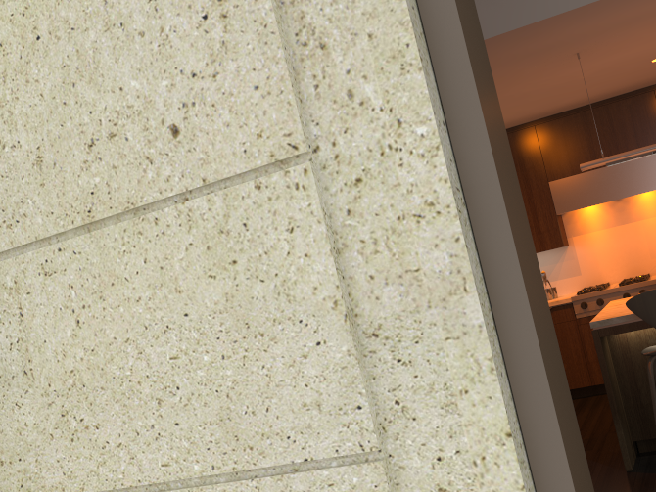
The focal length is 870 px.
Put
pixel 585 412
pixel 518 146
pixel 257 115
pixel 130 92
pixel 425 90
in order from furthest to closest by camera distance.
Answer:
pixel 518 146 > pixel 585 412 > pixel 130 92 > pixel 257 115 > pixel 425 90

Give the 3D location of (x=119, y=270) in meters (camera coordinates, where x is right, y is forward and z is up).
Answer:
(-0.41, 1.71, -0.05)

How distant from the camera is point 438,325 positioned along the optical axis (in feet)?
4.79

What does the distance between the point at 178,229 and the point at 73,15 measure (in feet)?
1.58

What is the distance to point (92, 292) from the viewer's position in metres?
1.75

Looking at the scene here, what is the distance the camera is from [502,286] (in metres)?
1.46

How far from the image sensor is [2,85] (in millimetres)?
1822

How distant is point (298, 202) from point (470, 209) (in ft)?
0.99

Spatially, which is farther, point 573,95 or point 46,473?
point 573,95

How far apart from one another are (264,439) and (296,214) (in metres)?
0.42

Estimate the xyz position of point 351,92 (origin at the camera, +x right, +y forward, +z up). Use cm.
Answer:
(4, 151, 26)

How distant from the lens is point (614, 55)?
604 cm

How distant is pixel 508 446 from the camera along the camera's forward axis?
1.41 m

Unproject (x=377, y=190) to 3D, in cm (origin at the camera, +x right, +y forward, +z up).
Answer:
(8, 149, 10)

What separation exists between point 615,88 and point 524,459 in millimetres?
6606

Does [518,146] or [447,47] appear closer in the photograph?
[447,47]

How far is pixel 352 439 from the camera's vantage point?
151 centimetres

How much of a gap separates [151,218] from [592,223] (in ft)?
23.6

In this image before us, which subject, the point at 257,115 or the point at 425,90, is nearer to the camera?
the point at 425,90

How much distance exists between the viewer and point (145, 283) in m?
1.69

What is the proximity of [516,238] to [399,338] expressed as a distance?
0.26m

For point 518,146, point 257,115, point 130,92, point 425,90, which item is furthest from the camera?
point 518,146

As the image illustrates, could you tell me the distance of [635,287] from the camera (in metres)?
7.49
